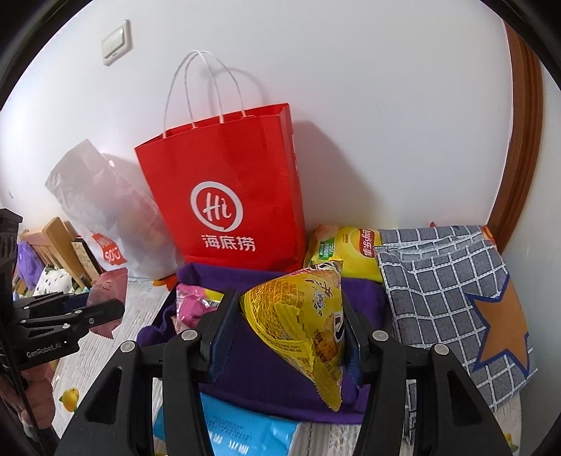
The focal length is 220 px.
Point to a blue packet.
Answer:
(241, 431)

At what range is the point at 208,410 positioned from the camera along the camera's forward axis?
162 millimetres

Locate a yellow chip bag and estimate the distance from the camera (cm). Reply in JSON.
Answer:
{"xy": [350, 249], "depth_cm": 35.2}

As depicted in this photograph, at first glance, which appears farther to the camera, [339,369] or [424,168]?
[424,168]

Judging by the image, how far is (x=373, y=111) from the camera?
27.3 cm

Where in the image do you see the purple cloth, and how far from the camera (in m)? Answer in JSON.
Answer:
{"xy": [267, 382], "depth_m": 0.235}

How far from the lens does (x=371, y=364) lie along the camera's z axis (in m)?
0.065

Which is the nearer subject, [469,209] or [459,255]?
[459,255]

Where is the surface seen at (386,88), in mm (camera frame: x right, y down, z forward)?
(156, -230, 244)

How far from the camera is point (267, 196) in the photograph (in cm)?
26.5

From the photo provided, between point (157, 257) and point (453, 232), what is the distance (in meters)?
0.562

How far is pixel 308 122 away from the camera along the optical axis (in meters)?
0.304

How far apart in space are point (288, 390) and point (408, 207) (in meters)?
0.374

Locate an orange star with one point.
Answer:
(504,325)

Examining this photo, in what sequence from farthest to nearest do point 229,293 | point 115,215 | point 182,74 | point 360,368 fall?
point 115,215 → point 182,74 → point 229,293 → point 360,368

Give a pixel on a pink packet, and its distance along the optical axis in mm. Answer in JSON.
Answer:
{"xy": [191, 303], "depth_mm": 273}

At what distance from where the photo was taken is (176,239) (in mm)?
356

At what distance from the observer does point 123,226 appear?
0.996 feet

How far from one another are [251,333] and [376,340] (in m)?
0.260

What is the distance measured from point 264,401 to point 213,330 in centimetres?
20.3

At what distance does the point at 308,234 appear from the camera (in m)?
0.430

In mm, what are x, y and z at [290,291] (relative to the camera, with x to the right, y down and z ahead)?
(2, 21, 85)

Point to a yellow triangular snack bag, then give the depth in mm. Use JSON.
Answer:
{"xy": [301, 322], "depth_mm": 79}
